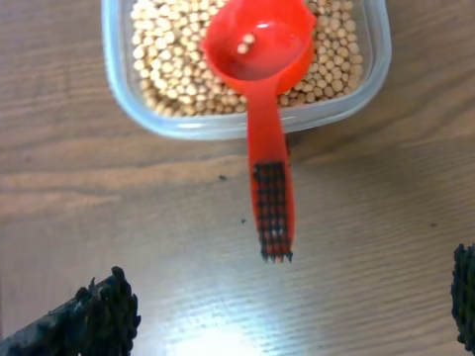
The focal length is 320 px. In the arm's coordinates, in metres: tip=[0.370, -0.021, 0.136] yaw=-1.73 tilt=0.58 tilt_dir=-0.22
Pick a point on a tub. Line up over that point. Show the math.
Tub: at (376, 69)
Where the gripper would land: (277, 267)
Offset right in the picture ≈ 0.055 m
Offset up in the picture ≈ 0.106 m
Picture right, in the arm's axes = (cos(yaw), sin(yaw)) = (cos(-1.73), sin(-1.73)) = (-0.159, -0.987)
Picture up, in the arm's axes = (-sin(yaw), cos(yaw)) = (0.987, -0.159)
Move = offset right × picture right + offset up × picture up = 0.055 × (-0.159, -0.987) + 0.106 × (0.987, -0.159) = (0.096, -0.071) m
New position = tip + move = (0.370, -0.021) + (0.096, -0.071) = (0.466, -0.092) m
Length of the move = √(0.096² + (-0.071)²) = 0.119 m
Lined up to begin with (within 0.02 m)? 0.119 ≥ 0.02, so no
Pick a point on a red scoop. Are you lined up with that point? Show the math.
Red scoop: at (260, 49)
Where the gripper would land: (277, 267)
Offset right in the picture ≈ -0.011 m
Offset up in the picture ≈ 0.132 m
Picture right, in the arm's axes = (cos(yaw), sin(yaw)) = (cos(-1.73), sin(-1.73)) = (-0.159, -0.987)
Picture up, in the arm's axes = (-sin(yaw), cos(yaw)) = (0.987, -0.159)
Move = offset right × picture right + offset up × picture up = -0.011 × (-0.159, -0.987) + 0.132 × (0.987, -0.159) = (0.132, -0.010) m
New position = tip + move = (0.370, -0.021) + (0.132, -0.010) = (0.502, -0.031) m
Length of the move = √(0.132² + (-0.010)²) = 0.132 m
Lined up (within 0.02 m)? 0.132 ≥ 0.02, so no
